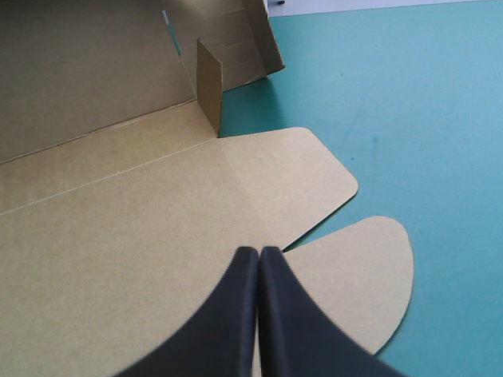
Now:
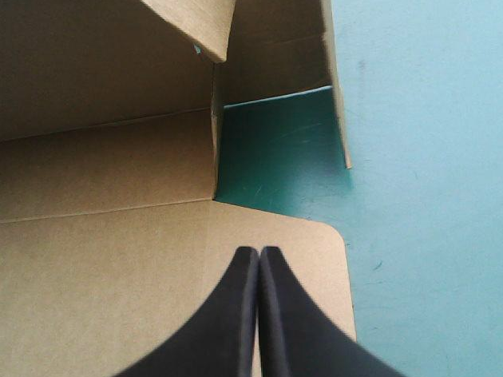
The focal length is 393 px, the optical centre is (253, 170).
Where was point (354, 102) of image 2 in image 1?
[366, 168]
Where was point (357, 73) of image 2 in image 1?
[370, 146]
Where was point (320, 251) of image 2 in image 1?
[332, 285]
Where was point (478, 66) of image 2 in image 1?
[473, 151]
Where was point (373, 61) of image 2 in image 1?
[383, 138]
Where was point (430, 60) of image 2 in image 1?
[432, 142]
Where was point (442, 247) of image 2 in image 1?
[442, 292]
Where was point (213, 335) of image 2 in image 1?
on the gripper
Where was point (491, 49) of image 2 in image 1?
[484, 140]
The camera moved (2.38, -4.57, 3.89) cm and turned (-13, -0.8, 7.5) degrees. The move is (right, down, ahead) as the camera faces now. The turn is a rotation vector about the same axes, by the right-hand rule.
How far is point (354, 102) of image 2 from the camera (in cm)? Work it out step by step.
Match in image 1: (366, 168)
Lens distortion: small
Corrected for the turn = (366, 168) rotated by (13, 0.8, -7.5) degrees = (368, 61)
Disparity in y = 61 - 102 = -41 px
Pixels from centre = 61 - 170 = -109 px
Depth = (focal length * move down - pixels from centre * move ahead) / disparity = (393 * (-4.57) - (-109) * 3.89) / (-41) = (-1796.01 - (-424.01)) / (-41) = -1372 / (-41) = 33.5 cm
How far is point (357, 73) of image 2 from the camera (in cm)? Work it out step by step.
Match in image 1: (370, 146)
Lens distortion: small
Corrected for the turn = (370, 146) rotated by (13, 0.8, -7.5) degrees = (371, 37)
Disparity in y = 37 - 73 = -36 px
Pixels from centre = 37 - 170 = -133 px
Depth = (focal length * move down - pixels from centre * move ahead) / disparity = (393 * (-4.57) - (-133) * 3.89) / (-36) = (-1796.01 - (-517.37)) / (-36) = -1278.64 / (-36) = 35.5 cm
